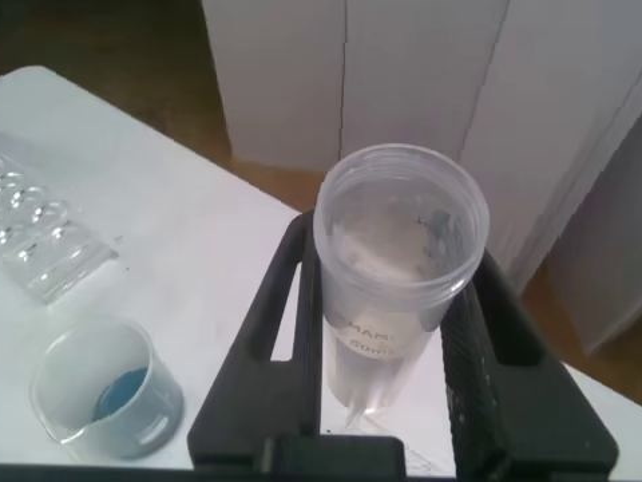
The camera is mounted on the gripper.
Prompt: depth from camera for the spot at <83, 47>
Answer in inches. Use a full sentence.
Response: Relative to the camera, the spot at <83, 47> sits at a depth of 91.4 inches.

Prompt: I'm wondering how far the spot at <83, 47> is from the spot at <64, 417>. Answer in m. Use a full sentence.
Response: The Euclidean distance from the spot at <64, 417> to the spot at <83, 47> measures 2.523 metres.

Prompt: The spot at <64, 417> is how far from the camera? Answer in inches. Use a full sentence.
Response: Measured from the camera, the spot at <64, 417> is 13.0 inches away.

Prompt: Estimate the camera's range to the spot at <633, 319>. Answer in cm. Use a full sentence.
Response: Measured from the camera, the spot at <633, 319> is 99.0 centimetres away.

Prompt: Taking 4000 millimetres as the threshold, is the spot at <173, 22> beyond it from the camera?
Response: Nope

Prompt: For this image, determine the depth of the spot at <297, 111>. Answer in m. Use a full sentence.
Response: From the viewpoint of this photo, the spot at <297, 111> is 1.417 metres away.

